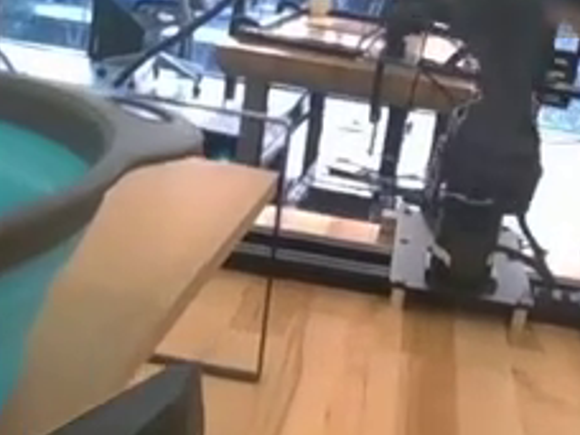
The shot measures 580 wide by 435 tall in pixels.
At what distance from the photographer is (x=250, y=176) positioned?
511 mm

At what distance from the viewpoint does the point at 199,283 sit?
0.373m

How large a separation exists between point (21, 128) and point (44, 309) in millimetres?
74

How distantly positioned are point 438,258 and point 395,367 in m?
0.154

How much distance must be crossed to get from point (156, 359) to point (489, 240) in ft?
0.997

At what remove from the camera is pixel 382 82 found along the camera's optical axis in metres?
1.974

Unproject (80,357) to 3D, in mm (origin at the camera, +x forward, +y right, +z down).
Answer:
(291, -72, 49)

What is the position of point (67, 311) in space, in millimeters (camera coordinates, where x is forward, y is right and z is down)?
(321, -83, 36)

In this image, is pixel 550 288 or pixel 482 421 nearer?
pixel 482 421

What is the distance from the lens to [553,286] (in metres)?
0.725

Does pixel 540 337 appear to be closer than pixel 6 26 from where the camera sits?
Yes

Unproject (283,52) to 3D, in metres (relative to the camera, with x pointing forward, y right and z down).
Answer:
(2.148, -0.010, -0.420)

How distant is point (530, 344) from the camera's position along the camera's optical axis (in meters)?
0.668

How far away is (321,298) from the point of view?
0.715 meters

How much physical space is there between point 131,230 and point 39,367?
13.3 centimetres

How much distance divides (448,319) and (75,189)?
21.61 inches

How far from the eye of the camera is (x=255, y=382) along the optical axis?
1.865ft

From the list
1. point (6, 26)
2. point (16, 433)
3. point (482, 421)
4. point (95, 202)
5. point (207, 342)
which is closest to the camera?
point (95, 202)

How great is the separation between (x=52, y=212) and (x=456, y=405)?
1.442 ft

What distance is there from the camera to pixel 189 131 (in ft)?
0.836

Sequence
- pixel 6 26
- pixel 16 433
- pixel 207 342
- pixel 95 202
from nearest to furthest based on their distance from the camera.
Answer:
pixel 95 202 < pixel 16 433 < pixel 207 342 < pixel 6 26

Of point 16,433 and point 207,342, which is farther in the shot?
point 207,342

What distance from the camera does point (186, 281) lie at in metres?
0.360
